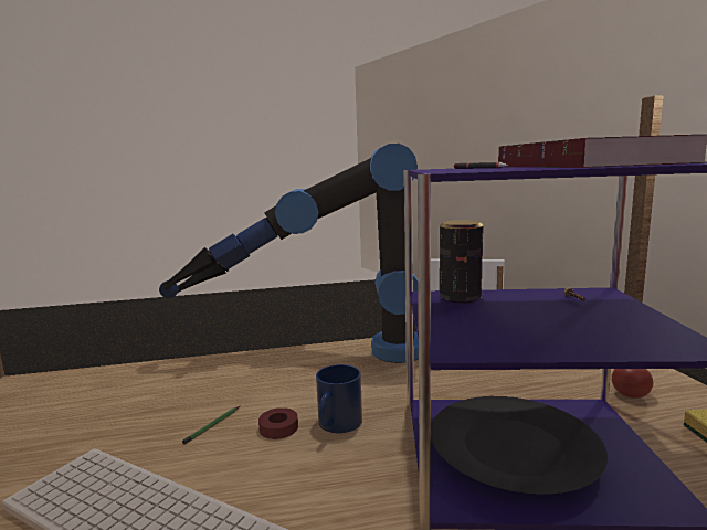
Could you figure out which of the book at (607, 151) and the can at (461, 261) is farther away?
The can.
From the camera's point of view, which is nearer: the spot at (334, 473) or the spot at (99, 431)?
The spot at (334, 473).
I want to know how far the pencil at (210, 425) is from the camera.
78.4 cm.
